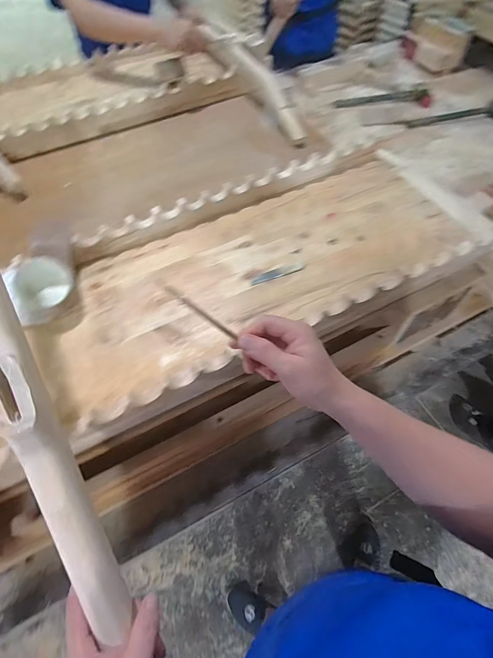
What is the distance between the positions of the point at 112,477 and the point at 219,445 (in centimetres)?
18.3

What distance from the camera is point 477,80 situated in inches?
47.09

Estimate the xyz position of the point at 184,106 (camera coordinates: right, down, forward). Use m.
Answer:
(-0.167, -0.599, 0.920)

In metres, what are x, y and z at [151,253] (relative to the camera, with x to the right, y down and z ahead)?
(-0.175, -0.140, 0.632)

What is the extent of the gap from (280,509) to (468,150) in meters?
1.314

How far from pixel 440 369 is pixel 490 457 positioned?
40.3 centimetres

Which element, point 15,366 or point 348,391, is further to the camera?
point 348,391

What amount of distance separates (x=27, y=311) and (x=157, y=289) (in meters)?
0.207

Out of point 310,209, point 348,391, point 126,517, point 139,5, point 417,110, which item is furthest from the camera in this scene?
point 417,110

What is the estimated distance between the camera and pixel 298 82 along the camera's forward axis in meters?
1.222

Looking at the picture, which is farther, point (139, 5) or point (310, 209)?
point (139, 5)

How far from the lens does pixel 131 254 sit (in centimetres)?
63.5

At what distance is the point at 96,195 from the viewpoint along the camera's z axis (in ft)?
2.473

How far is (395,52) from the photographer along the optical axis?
131.8cm

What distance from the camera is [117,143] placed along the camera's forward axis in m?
0.880

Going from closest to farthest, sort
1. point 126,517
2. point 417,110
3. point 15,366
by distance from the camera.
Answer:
point 15,366 < point 126,517 < point 417,110

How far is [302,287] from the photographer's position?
22.63 inches

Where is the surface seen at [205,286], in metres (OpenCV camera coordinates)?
(-0.071, -0.073, 0.591)

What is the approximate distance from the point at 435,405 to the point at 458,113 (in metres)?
1.034

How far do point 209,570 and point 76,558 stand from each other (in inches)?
41.76

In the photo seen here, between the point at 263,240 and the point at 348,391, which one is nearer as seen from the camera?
the point at 348,391

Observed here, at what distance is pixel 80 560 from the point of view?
0.285 m

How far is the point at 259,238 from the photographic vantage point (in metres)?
0.646
